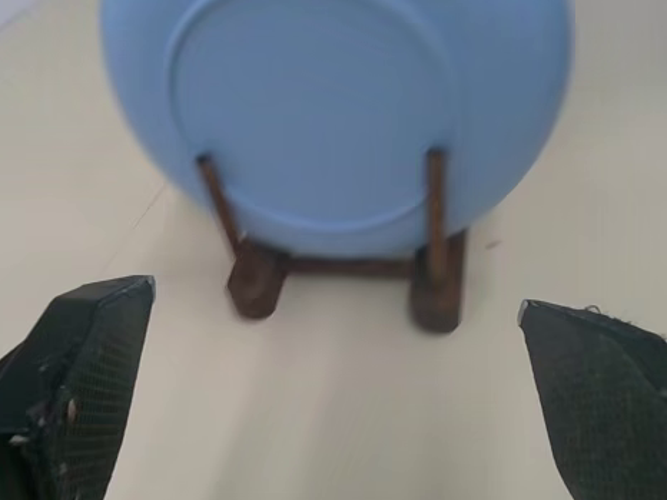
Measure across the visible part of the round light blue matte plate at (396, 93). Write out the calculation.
True span ≈ 16.2 cm
Edges: (118, 93), (561, 93)
Apparent span = 561 - 118 = 443 px
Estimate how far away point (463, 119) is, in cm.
18.9
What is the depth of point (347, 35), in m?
0.17
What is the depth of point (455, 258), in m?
0.26
